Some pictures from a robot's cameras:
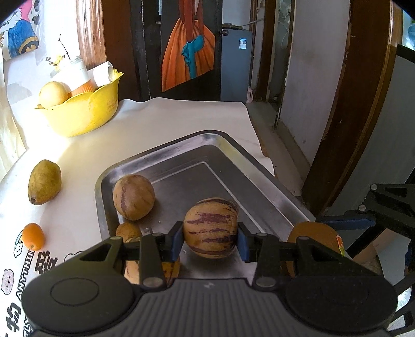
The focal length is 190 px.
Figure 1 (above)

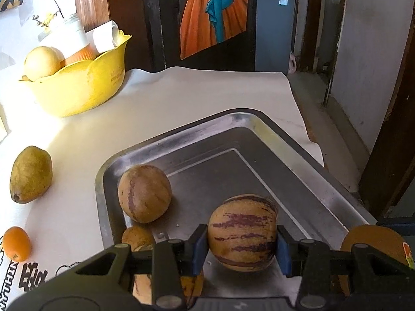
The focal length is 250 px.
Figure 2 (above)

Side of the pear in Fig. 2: left.
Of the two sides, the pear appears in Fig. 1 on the left.
